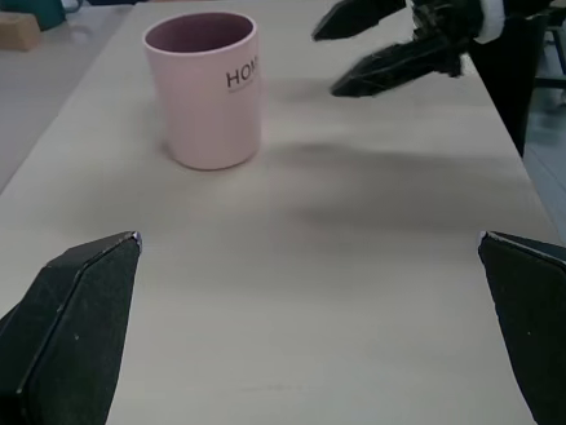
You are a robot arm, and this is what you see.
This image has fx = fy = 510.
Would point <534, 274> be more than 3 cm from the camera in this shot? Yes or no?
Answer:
Yes.
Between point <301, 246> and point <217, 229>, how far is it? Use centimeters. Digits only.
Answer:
5.8
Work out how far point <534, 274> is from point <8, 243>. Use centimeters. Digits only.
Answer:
34.5
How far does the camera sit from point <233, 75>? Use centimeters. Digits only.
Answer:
34.5
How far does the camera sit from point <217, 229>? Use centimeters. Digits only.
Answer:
34.1
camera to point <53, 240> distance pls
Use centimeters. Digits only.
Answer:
34.2
